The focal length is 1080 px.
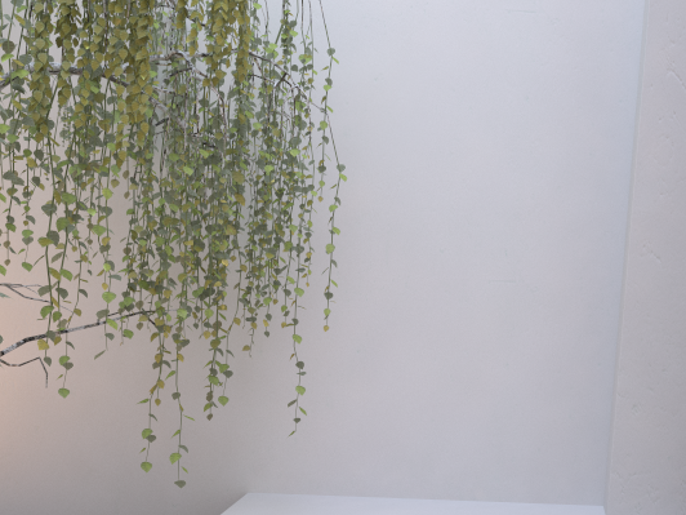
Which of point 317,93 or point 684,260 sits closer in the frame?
point 684,260

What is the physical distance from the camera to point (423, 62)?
3657mm

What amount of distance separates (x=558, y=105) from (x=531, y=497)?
1309 millimetres

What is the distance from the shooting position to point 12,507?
3.87 m

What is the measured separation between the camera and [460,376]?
3.63 metres

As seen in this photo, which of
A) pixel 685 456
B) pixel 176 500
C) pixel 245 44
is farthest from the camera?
pixel 176 500

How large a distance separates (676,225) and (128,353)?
1.79m

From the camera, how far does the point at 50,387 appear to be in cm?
385

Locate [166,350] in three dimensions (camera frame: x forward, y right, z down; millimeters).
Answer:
(3609, -508, 289)

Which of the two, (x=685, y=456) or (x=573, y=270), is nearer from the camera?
(x=685, y=456)

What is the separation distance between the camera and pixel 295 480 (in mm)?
3721

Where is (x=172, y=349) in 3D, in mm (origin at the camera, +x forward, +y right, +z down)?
(3789, -519, 300)

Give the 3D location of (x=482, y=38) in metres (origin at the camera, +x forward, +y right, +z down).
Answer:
(3.62, 0.43, -0.71)

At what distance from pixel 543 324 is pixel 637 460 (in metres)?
0.56

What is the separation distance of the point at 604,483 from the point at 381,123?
4.61 ft

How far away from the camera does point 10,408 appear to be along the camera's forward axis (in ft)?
12.7

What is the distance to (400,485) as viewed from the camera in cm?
366

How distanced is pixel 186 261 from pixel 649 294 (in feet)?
4.54

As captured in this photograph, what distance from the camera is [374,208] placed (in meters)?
3.68

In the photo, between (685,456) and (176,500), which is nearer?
(685,456)

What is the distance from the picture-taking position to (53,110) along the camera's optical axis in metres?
3.85

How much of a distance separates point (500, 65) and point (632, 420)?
124 centimetres

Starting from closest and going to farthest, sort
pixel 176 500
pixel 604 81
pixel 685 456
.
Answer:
1. pixel 685 456
2. pixel 604 81
3. pixel 176 500
